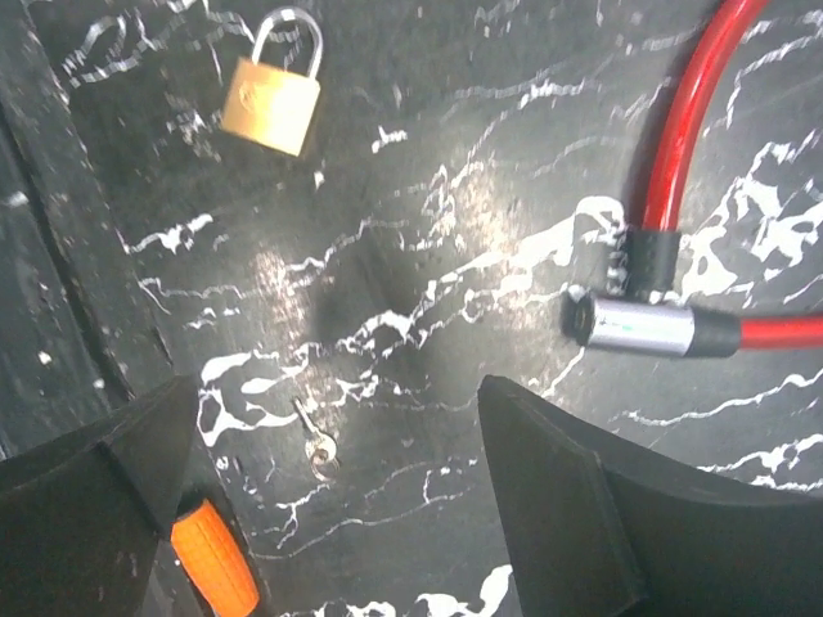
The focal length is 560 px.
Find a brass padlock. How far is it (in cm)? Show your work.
Position in the image: (274, 95)
Edge pixels: (238, 62), (318, 89)
Size in the image = √((318 - 238)² + (89 - 62)²) = 84 px
Physical size ≈ 3.6 cm
Distance from the camera = focal length × physical size / size in the image = 560 × 3.6 / 84 = 24.0 cm
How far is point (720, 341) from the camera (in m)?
0.223
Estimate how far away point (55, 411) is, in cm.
27.6
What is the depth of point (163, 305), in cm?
26.2
